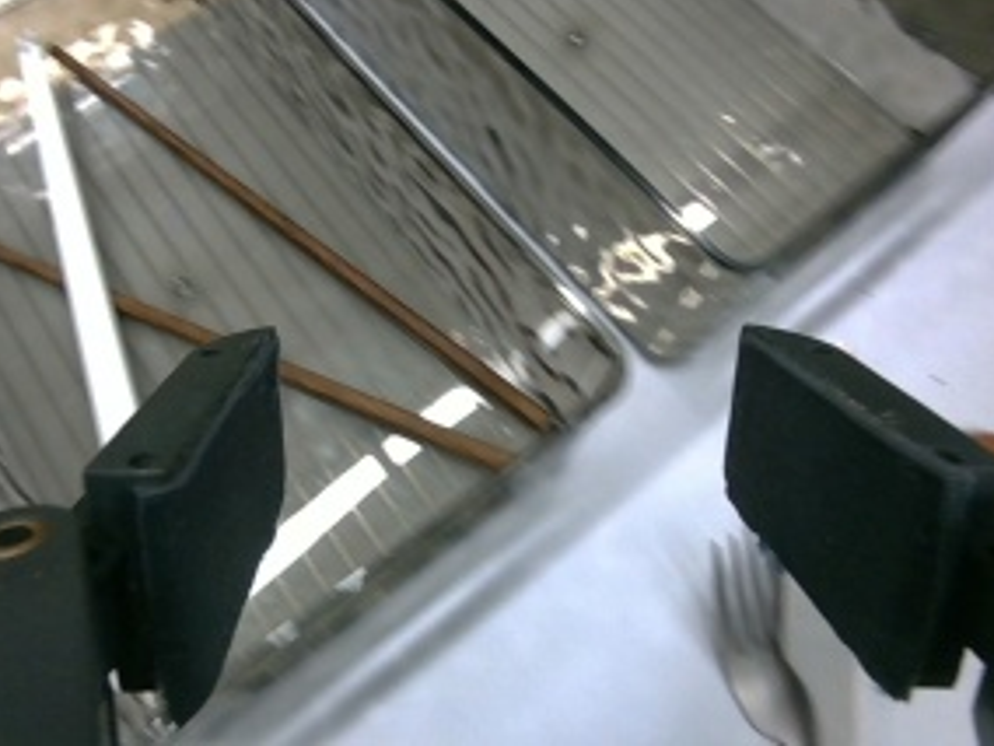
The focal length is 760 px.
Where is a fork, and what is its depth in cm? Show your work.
Position in the image: (764, 684)
Endpoints: (717, 653), (775, 640)
Size in the image = sqrt((775 - 717)^2 + (653 - 640)^2) = 59 px
True size ≈ 1.7 cm
Distance from the camera = focal length * true size / size in the image = 760 * 1.7 / 59 = 21.9 cm
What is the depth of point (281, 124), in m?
0.297
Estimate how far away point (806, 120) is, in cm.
29.8
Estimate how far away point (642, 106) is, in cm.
30.1
